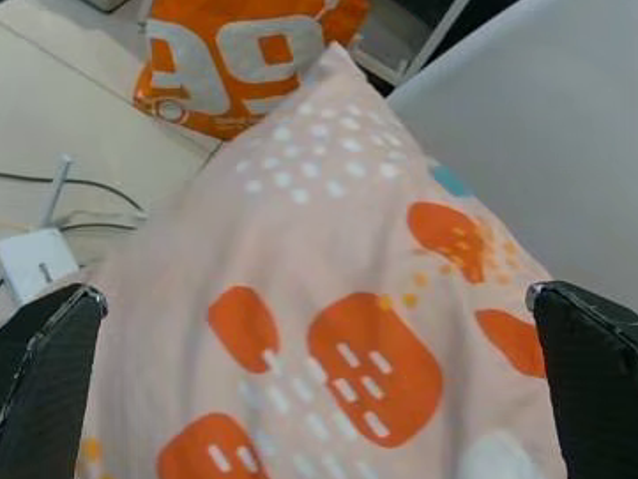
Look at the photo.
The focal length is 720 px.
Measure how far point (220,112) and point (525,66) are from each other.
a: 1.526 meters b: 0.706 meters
b
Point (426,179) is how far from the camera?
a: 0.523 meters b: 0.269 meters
a
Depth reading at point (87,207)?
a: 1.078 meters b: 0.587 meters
a
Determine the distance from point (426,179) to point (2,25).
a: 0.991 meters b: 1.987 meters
a
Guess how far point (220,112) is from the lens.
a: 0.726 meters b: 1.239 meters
b
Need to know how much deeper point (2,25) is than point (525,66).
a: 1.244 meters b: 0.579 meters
b
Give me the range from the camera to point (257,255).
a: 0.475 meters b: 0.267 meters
a
